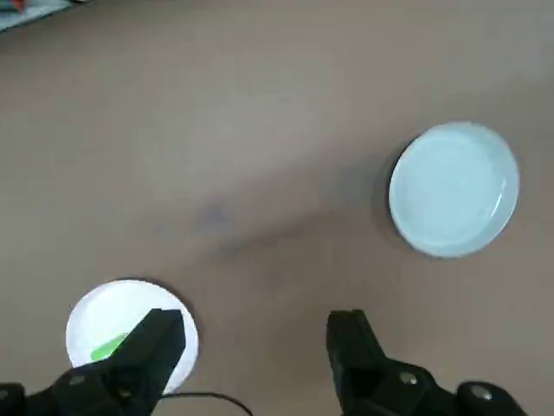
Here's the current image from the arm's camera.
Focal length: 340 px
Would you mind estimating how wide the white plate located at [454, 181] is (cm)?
18.6
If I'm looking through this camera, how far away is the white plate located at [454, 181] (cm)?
47.2
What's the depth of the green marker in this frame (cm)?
47.8
